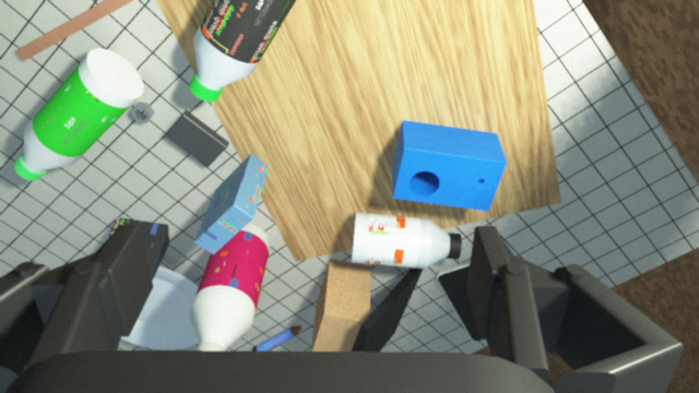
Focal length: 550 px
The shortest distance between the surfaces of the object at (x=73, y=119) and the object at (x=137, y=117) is 10 mm.
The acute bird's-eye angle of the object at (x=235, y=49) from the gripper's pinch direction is 56 deg.
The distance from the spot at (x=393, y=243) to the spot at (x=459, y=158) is 131 mm.
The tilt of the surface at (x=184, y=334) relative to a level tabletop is 19 deg.
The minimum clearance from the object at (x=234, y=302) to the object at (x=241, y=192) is 33 mm.
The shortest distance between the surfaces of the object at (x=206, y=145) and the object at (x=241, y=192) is 26 mm.
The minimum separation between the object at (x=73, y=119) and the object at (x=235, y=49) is 53 mm.
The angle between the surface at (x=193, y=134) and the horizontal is 0 deg.
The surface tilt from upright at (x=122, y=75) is 0 deg.
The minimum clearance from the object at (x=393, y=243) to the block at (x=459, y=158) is 50 mm.
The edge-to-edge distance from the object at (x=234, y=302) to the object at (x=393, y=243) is 105 mm.
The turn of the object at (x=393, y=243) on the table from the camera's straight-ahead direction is 89 deg.
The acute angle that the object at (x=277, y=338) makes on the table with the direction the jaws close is 40 deg.
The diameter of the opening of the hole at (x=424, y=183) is 31 mm.
